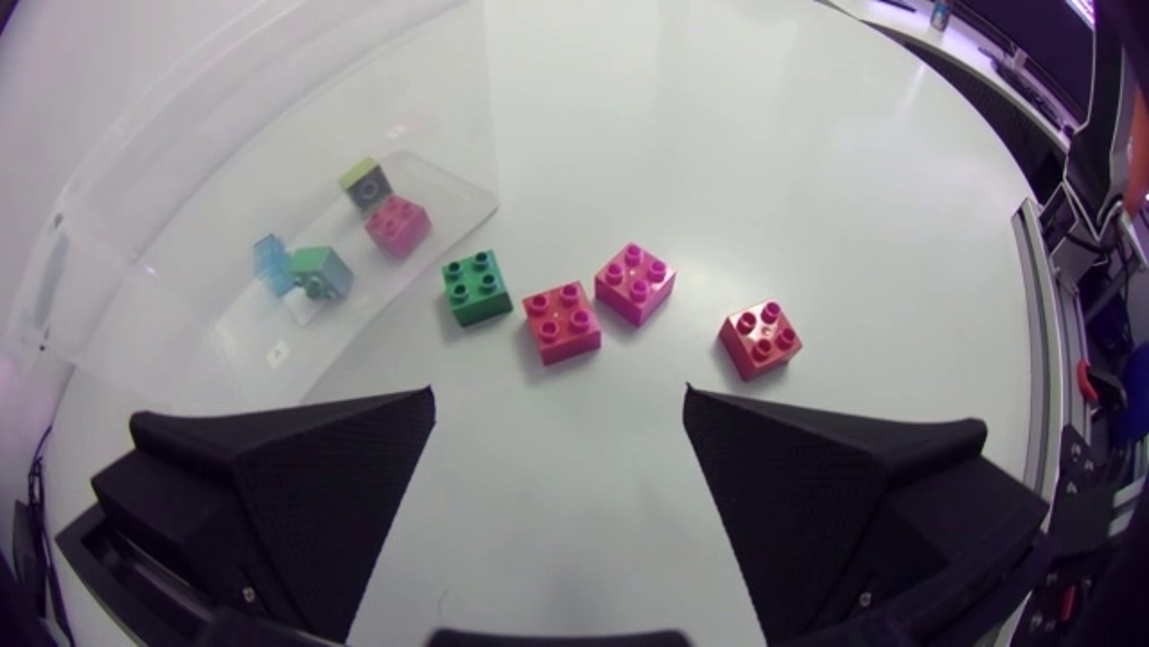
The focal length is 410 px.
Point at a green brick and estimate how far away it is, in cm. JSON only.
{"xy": [476, 290], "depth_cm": 21.5}
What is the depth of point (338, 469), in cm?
6.1
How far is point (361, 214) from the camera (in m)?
0.181
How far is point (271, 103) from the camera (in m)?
0.107
